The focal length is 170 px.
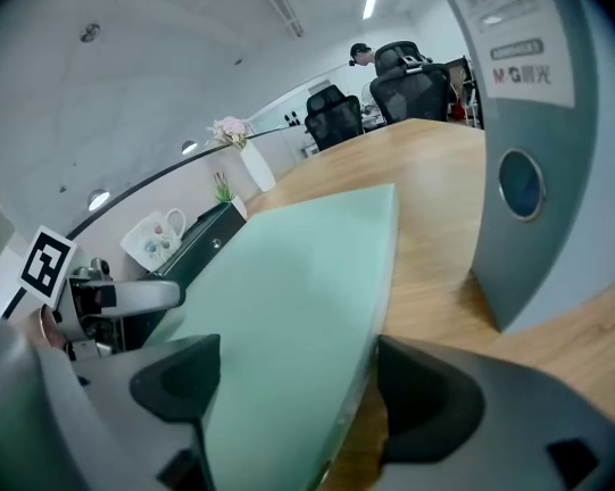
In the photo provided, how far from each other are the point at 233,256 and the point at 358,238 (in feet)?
0.372

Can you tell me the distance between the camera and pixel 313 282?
0.104 metres

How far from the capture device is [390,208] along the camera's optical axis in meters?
0.123

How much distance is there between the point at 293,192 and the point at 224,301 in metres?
0.377

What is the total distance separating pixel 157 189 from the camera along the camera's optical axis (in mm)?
340

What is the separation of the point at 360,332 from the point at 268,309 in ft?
0.186

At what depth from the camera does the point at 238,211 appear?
39.6cm

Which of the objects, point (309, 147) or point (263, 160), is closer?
point (263, 160)

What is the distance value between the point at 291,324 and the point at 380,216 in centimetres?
9.5

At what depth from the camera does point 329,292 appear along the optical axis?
96 millimetres

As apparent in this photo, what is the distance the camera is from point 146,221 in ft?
0.749

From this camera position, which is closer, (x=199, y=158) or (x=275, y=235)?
(x=275, y=235)

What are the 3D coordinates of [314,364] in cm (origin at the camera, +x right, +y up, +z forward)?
(0.4, -5.6, 7.1)

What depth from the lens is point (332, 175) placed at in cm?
41.6

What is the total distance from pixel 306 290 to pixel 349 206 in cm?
8.1

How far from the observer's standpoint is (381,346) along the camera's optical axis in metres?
0.069

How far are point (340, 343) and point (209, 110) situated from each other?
6458 mm

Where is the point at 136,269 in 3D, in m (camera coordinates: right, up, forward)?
(-0.361, -0.050, 0.265)

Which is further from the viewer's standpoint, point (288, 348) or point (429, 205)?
point (429, 205)

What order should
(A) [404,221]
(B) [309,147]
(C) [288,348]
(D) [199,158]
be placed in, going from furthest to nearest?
(B) [309,147]
(D) [199,158]
(A) [404,221]
(C) [288,348]

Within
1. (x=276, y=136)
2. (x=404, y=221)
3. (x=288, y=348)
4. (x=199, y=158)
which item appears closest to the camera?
(x=288, y=348)

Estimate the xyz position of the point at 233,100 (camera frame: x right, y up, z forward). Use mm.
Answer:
(-2199, 4507, 4105)

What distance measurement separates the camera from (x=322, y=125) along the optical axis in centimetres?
133.3
